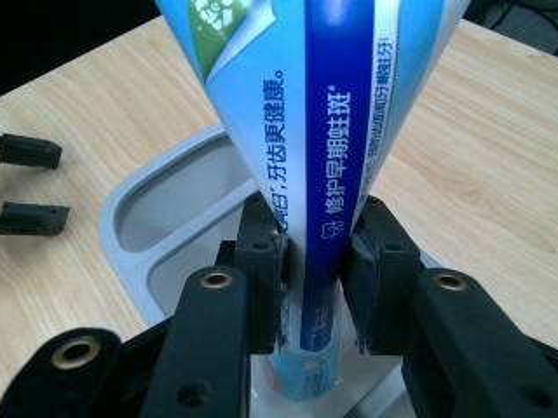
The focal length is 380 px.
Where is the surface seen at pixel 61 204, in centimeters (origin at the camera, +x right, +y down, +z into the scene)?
(-16.5, -0.3, 28.7)

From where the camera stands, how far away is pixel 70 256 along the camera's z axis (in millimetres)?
260

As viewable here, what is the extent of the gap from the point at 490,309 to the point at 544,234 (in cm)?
21.7

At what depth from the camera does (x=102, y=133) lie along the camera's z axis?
12.76 inches

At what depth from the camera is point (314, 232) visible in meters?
0.08

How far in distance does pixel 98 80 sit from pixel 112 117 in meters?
0.06

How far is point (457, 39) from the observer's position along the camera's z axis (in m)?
0.35

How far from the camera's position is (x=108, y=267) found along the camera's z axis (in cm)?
25.3

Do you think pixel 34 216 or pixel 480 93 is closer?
pixel 34 216

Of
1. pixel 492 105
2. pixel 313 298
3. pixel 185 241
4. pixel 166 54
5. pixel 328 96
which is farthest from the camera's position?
pixel 166 54

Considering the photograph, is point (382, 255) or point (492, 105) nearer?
point (382, 255)

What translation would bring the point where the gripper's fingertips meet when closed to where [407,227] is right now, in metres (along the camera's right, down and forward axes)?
(0.075, 0.006, 0.136)

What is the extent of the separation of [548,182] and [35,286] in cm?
35.2

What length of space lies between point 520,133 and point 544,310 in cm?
13.8

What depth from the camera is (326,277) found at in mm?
89

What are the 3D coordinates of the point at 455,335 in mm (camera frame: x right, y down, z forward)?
(27, 19, 57)

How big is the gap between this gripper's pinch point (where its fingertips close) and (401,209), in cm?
16.2

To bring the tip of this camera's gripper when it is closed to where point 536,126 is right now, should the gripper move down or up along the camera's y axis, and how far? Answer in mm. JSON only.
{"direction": "up", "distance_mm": 69}

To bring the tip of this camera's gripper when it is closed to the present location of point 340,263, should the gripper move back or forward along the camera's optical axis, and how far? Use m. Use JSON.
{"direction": "back", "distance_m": 0.023}

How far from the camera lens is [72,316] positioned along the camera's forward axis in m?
0.24

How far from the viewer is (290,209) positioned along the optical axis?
7.8cm

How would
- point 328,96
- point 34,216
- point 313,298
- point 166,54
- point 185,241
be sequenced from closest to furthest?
point 328,96
point 313,298
point 185,241
point 34,216
point 166,54

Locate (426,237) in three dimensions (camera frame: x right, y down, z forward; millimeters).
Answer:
(95, 19, 243)

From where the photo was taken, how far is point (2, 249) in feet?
0.88

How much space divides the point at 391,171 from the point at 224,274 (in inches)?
8.82

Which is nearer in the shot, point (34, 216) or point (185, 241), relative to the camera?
point (185, 241)

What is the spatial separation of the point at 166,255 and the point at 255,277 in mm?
59
